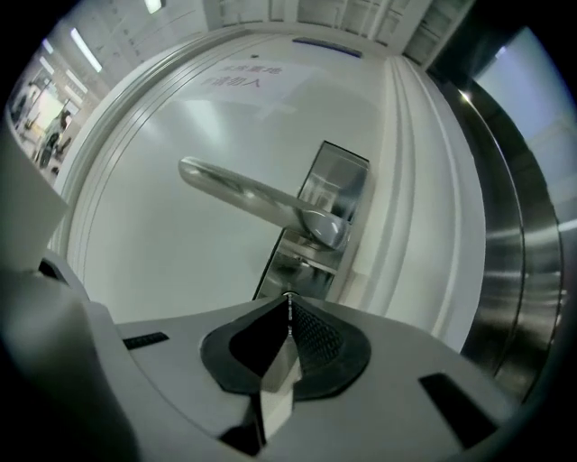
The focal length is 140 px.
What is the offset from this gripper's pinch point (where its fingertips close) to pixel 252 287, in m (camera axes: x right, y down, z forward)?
(-0.033, 0.008, 0.028)

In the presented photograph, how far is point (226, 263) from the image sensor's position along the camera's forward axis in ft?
0.45

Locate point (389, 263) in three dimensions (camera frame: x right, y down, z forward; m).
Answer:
(0.093, 0.031, 0.109)

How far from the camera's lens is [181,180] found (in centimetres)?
15.3

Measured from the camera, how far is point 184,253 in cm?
13.8

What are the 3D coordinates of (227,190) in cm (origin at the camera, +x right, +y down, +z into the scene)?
(-4.1, -2.6, 8.2)

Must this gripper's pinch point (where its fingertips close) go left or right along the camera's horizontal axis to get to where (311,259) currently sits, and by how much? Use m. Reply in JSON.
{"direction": "right", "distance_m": 0.027}

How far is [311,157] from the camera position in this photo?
161 mm

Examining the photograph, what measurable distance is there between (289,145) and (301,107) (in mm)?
91

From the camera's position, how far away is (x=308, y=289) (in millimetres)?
124

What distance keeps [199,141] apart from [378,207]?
0.27 m

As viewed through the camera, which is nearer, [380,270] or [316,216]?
[316,216]

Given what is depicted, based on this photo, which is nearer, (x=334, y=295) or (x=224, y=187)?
(x=224, y=187)

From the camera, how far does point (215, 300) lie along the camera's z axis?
5.16 inches

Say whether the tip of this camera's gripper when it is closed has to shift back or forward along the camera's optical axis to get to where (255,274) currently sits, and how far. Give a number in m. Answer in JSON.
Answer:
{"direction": "forward", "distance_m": 0.031}

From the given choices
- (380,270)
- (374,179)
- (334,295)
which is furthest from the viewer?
(374,179)

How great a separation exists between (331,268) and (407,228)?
0.291 feet

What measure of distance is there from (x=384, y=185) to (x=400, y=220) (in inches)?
1.91

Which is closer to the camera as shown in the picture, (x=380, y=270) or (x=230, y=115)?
(x=380, y=270)

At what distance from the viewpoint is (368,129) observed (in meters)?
0.17

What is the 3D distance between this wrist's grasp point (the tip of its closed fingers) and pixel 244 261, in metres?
0.06

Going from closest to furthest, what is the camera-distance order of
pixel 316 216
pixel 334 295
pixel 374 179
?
pixel 316 216, pixel 334 295, pixel 374 179

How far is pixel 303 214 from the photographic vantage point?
0.253 ft

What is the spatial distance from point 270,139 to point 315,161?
7.0 cm

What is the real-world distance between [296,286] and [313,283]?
0.055ft

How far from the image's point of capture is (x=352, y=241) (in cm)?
14.3

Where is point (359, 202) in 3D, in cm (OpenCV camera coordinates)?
(7.9, -3.2, 14.7)
